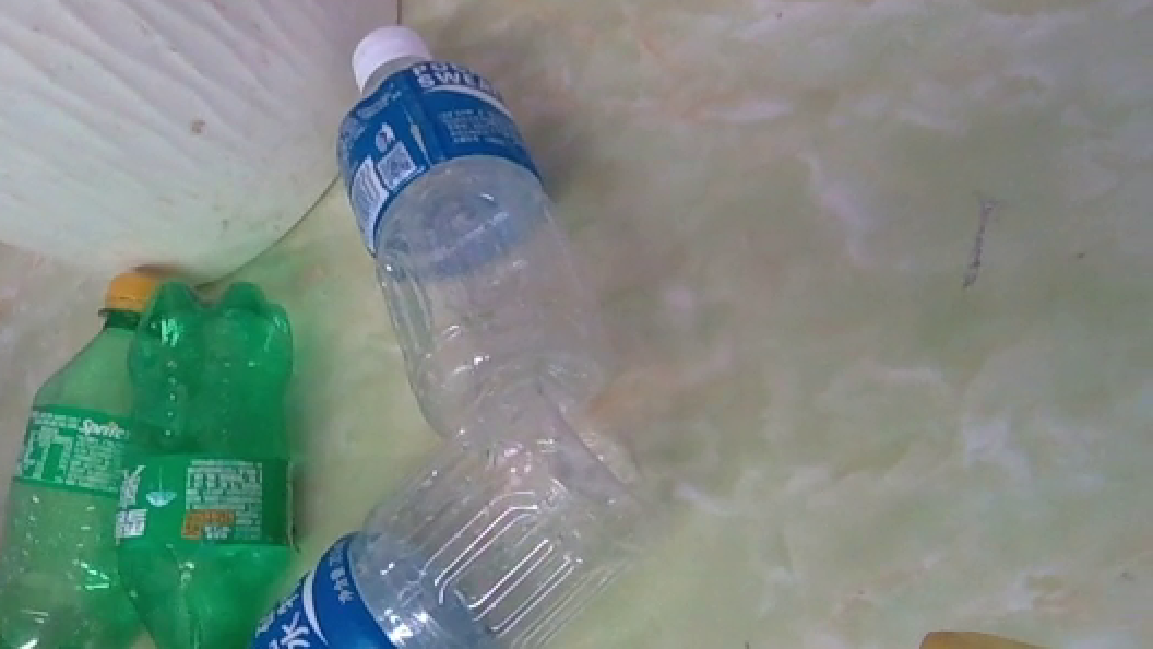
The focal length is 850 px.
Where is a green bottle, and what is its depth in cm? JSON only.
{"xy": [206, 488], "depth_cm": 28.9}
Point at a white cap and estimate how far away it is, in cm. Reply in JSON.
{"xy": [389, 44], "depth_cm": 31.8}
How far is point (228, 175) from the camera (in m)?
0.337
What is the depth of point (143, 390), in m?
0.310
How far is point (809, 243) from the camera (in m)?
0.262
